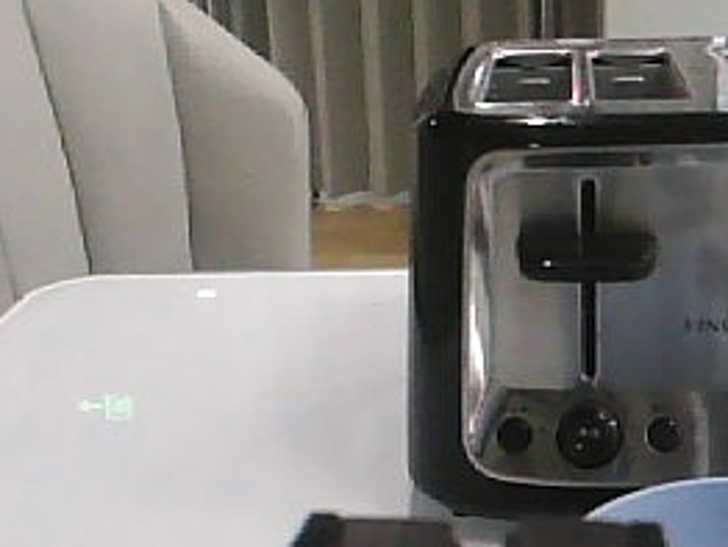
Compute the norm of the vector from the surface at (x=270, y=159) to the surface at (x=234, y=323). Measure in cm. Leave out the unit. 80.6
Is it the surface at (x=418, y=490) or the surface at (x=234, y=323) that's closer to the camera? surface at (x=418, y=490)
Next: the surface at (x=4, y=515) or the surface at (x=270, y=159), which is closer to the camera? surface at (x=4, y=515)
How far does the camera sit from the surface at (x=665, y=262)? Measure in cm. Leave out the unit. 52.0
